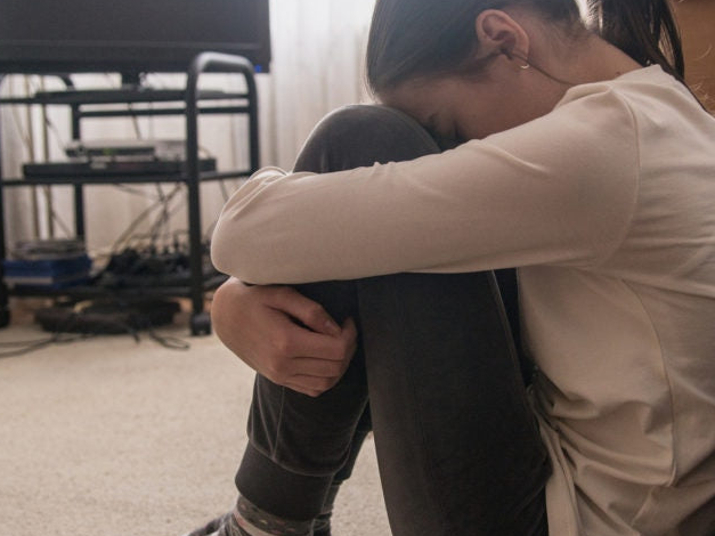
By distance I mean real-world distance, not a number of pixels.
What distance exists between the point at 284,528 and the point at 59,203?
8.16 feet

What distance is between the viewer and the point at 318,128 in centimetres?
85

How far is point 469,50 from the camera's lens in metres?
0.82

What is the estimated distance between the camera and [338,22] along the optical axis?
3.12 m

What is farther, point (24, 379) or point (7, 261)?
point (7, 261)

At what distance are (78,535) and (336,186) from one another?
2.31ft

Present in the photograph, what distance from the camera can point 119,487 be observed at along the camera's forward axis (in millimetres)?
1432

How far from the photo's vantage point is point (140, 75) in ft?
8.97

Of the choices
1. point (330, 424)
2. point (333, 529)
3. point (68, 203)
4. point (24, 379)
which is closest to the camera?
point (330, 424)

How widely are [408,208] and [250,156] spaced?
2.15 metres

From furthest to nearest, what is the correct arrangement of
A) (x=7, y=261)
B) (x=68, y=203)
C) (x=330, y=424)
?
1. (x=68, y=203)
2. (x=7, y=261)
3. (x=330, y=424)

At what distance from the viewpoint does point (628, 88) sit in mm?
749

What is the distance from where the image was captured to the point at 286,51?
3.18 meters

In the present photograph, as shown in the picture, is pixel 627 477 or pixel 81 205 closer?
pixel 627 477

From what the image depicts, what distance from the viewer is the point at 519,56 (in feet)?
2.70

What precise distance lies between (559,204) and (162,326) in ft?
6.93

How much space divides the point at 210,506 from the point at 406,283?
26.6 inches

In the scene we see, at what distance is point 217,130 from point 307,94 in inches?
13.2

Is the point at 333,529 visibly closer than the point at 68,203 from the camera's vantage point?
Yes

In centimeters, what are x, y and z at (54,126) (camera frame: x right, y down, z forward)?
(-92, -44, 315)

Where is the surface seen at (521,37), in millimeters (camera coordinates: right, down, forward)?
(135, -190, 818)

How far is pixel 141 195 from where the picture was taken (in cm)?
325

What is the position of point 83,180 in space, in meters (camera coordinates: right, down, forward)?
(-0.68, -0.22, 2.57)
